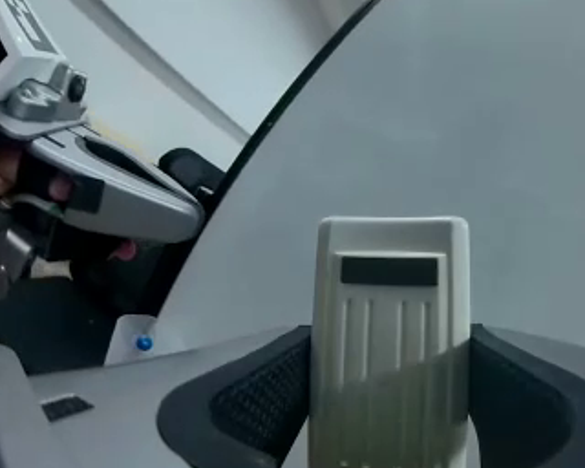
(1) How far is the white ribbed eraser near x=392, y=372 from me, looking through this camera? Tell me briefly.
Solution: 8.8 centimeters, roughly.
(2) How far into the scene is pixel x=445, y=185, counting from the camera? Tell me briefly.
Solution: The camera is 22.3 centimeters from pixel x=445, y=185.
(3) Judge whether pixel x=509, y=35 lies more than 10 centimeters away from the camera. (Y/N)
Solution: Y.
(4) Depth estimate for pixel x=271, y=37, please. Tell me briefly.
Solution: 253.1 centimeters, roughly.
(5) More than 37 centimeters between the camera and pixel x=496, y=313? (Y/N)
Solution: N.
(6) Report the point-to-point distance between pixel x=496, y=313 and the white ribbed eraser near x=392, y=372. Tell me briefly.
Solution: I'd say 16.1 centimeters.
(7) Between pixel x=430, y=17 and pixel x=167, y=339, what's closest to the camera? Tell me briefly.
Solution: Pixel x=430, y=17.
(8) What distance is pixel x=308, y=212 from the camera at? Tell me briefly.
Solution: Close to 29.7 centimeters.
